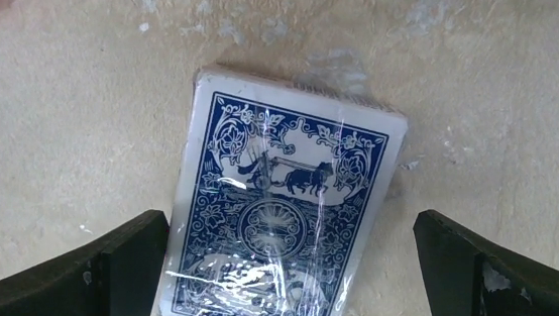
* **camera range to the wrapped blue deck near (284, 218) (cm):** 14.2
* **camera range to pixel (135, 160) (cm):** 15.8
* **camera range to pixel (268, 26) (cm):** 14.4
* **camera range to pixel (27, 272) (cm):** 9.4
